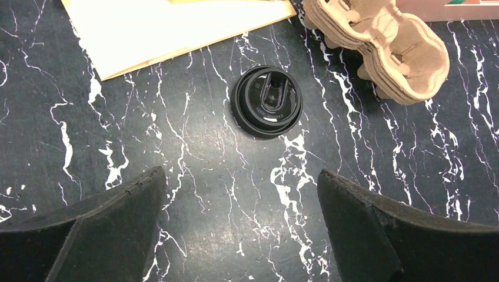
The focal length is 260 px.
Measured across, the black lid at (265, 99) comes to 0.085 m.
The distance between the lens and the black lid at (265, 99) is 0.299 m.
